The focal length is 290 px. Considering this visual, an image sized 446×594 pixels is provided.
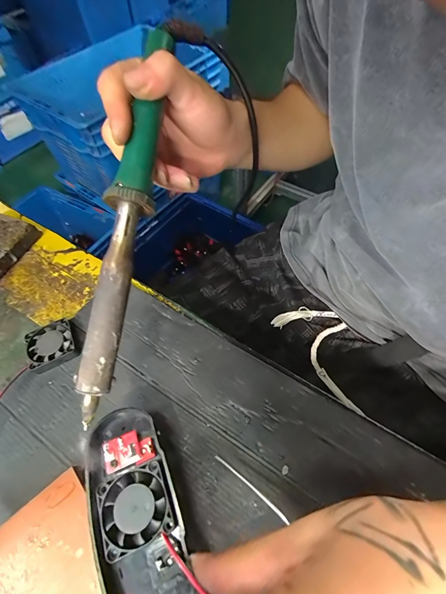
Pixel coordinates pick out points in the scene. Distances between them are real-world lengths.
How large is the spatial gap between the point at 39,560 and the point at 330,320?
345 mm

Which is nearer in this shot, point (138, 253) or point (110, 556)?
point (110, 556)

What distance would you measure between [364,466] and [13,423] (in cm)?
27.2

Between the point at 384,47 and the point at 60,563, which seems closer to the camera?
the point at 60,563

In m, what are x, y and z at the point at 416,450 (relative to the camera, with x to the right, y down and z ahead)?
(0.143, 0.113, 0.214)

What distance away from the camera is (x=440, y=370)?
1.053ft

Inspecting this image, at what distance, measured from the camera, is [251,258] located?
45.3cm

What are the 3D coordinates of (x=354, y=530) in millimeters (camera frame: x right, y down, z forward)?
(49, 88, 109)

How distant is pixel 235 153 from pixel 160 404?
0.232 meters

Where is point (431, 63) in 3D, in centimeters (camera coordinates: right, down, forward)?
(13.2, -14.7, 18.2)

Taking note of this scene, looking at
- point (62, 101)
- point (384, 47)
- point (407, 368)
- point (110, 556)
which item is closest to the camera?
point (110, 556)

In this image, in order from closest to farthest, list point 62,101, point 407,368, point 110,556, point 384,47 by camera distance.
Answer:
point 110,556
point 384,47
point 407,368
point 62,101

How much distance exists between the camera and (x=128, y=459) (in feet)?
0.627

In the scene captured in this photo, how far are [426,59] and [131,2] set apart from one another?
2237 mm

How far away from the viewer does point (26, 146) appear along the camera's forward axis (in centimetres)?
164.3

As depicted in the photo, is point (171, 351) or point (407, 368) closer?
point (171, 351)

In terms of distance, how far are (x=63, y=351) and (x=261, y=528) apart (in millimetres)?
208

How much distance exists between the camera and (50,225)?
107.7cm

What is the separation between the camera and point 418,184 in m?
0.208

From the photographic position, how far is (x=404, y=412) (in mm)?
313

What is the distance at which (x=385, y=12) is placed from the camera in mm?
191

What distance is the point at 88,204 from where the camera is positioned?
1.001 m

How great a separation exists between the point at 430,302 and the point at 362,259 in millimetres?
80
